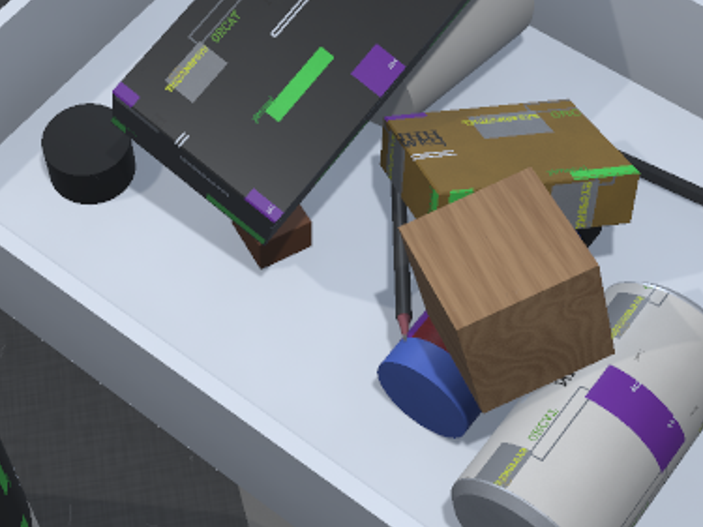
Please tell me the depth of point (503, 351) as seen from the camera. (Unit: mm)
Answer:
About 571 mm.
Quick one: depth of the box at (314, 23)? (Unit: mm)
Answer:
Approximately 632 mm.
What is the distance between the camera and the cube at (508, 289)? (Unit: mm)
Answer:
Close to 557 mm.
Which is closer to the camera if you compare point (645, 259) and point (565, 346)?
Answer:
Point (565, 346) is nearer.
For this image, determine the depth of point (409, 351). (Unit: mm)
Answer:
622 mm or so.
Give me the range from the camera to point (523, 233). (Unit: mm)
Answer:
572 mm or so.
How far back from the lens is point (10, 447)? (Unit: mm)
Answer:
Its depth is about 645 mm.
Depth estimate for point (679, 346), please. (Unit: mm)
Answer:
Point (679, 346) sits about 601 mm away.
